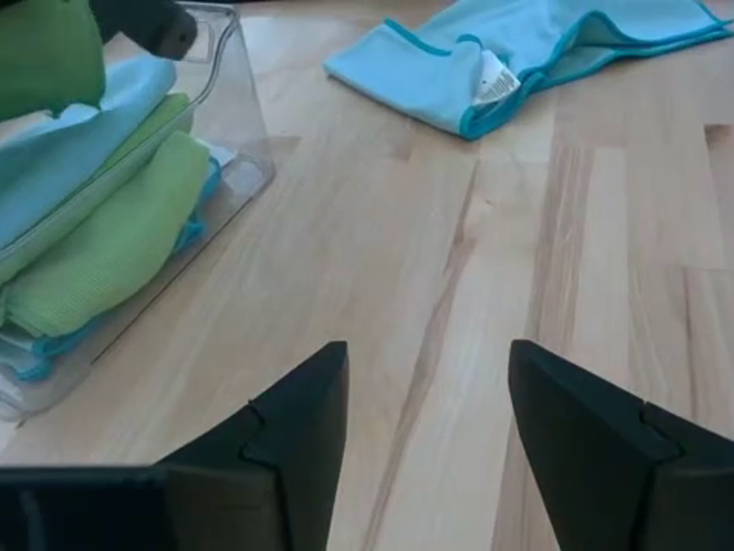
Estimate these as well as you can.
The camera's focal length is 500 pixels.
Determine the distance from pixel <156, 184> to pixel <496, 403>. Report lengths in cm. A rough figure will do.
About 23 cm.
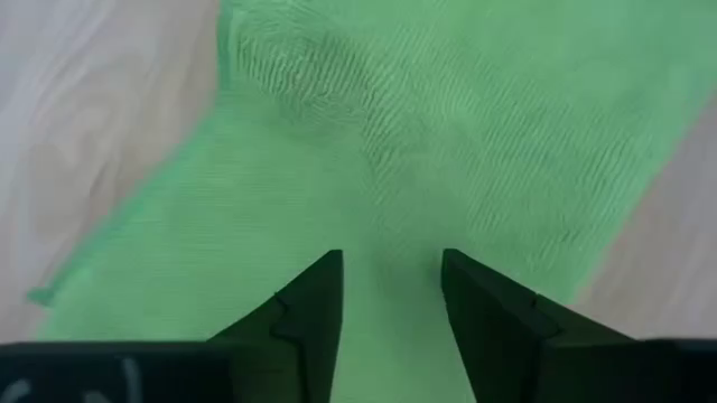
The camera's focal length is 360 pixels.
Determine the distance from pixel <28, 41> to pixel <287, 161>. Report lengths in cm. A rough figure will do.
About 11 cm.
